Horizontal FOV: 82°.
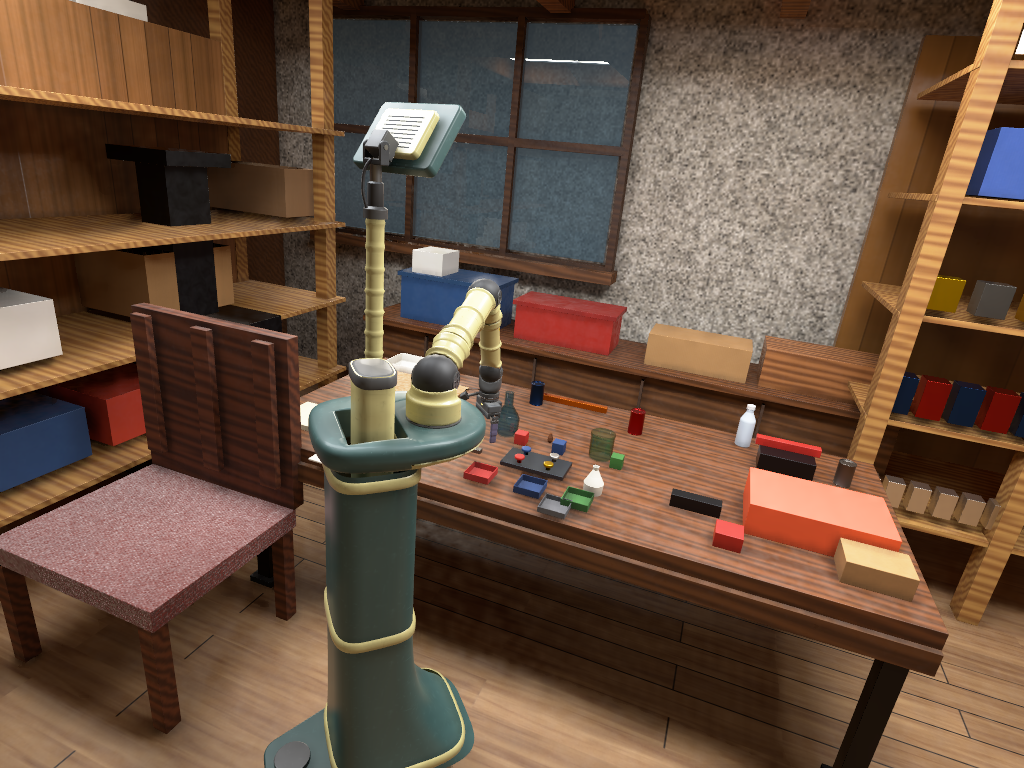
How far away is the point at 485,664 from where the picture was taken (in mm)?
2412

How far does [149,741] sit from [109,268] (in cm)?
225.1

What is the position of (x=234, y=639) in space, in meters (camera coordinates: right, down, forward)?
(-1.129, 1.040, 2.415)

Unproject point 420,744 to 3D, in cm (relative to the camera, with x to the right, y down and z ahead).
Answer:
(-26.0, 102.4, 168.6)

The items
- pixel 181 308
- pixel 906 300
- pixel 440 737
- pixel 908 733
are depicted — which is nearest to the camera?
pixel 440 737

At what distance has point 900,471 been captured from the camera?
3.433 meters

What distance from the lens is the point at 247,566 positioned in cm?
283.3

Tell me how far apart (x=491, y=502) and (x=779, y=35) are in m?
3.352

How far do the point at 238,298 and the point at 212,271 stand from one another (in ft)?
1.467

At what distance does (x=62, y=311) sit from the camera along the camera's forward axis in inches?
122.87

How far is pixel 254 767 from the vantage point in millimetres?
1931

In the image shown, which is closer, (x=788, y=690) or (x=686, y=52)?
(x=788, y=690)

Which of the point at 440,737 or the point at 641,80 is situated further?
the point at 641,80

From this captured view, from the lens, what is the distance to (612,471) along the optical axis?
240.9cm

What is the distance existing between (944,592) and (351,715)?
313.8 centimetres

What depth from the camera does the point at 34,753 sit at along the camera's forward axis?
6.263 feet

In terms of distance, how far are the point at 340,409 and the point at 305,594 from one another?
1574mm

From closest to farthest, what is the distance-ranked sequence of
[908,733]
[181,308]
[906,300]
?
[908,733]
[906,300]
[181,308]

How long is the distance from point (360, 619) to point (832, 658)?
2.216 meters

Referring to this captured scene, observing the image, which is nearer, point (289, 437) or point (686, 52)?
point (289, 437)

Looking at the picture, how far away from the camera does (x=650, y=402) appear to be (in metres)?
3.691

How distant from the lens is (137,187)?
336.5 cm

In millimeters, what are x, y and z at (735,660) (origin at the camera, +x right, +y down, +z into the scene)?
(962, 1190, 2555)
